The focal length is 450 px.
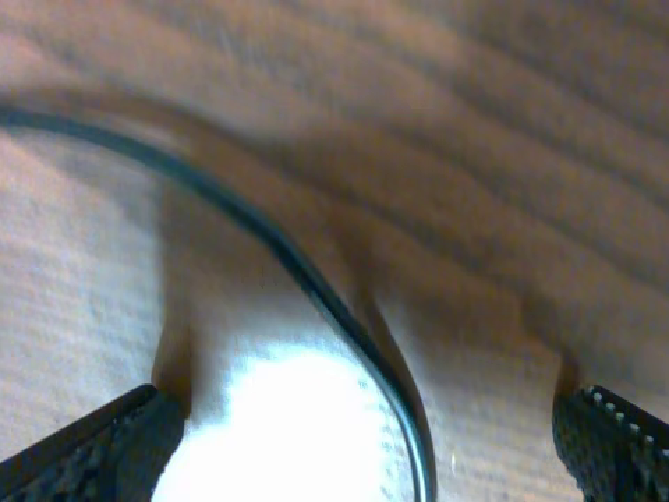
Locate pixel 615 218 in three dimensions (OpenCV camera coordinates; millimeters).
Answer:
(53, -6, 82)

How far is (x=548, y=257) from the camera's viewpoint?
85mm

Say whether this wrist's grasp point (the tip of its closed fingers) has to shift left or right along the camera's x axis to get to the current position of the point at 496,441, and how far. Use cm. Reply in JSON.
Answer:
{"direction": "right", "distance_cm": 2.9}

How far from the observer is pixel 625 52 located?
0.244 ft

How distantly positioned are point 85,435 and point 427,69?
0.082 m

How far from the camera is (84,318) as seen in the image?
9.6 cm

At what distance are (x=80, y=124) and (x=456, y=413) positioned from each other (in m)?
0.093

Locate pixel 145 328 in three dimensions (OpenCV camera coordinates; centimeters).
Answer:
(-3.8, 1.6, 9.5)

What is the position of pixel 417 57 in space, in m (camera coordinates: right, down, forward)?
(0.015, -0.034, 0.078)

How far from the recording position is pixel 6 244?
93 millimetres

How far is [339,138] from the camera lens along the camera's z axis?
0.270ft

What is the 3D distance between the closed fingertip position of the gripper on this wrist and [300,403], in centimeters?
1.4

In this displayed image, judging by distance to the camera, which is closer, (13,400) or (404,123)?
(404,123)

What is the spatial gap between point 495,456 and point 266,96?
8.8 cm

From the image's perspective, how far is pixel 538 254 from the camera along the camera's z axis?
3.33 inches

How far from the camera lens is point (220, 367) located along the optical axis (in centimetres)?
9.6

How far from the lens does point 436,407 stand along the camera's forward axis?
0.095 metres

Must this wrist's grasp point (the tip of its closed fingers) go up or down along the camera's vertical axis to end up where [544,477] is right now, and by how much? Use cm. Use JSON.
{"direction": "down", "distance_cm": 1.7}

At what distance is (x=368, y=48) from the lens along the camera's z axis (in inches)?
3.07

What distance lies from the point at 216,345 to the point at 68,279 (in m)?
0.032

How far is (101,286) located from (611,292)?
0.101 metres

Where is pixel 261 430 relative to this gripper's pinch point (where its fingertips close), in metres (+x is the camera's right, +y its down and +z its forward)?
(-0.023, 0.005, 0.004)

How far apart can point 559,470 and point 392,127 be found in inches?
3.27
